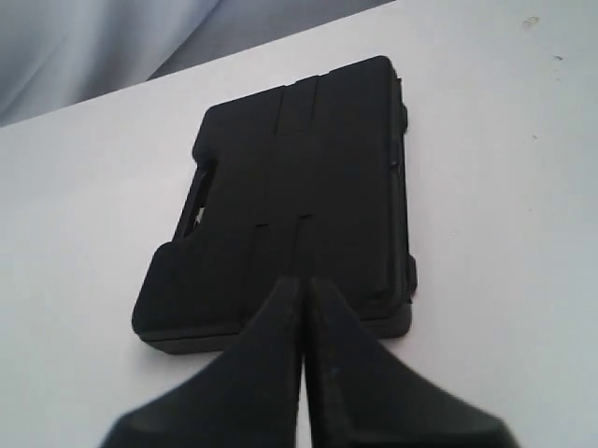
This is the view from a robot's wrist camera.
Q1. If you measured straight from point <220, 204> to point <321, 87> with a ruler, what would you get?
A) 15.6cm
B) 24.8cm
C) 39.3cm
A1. A

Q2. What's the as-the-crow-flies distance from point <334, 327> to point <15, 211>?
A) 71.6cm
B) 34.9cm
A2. A

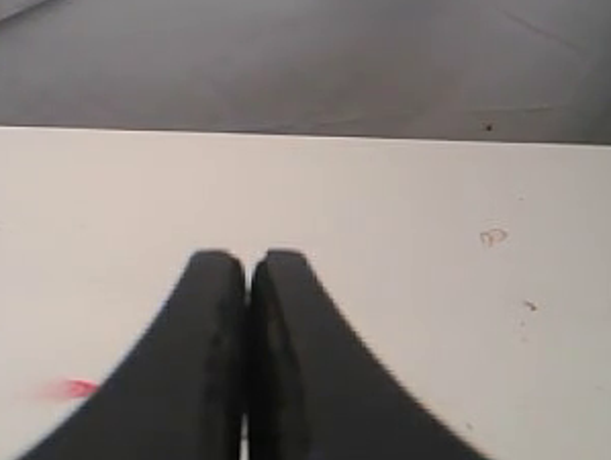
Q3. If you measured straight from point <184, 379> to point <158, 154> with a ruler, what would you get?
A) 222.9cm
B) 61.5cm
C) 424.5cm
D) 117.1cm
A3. B

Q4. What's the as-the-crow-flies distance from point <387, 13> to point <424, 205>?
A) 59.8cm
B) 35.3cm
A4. B

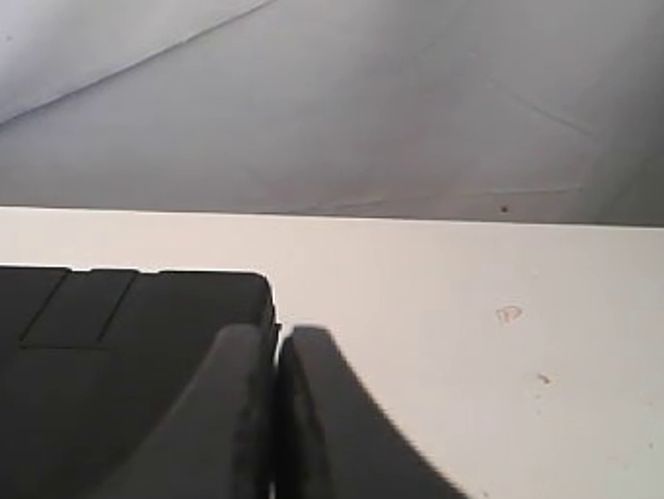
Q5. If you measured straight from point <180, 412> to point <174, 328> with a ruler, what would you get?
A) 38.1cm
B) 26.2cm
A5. A

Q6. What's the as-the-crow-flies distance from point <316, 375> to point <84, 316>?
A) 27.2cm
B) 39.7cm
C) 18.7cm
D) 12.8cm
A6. B

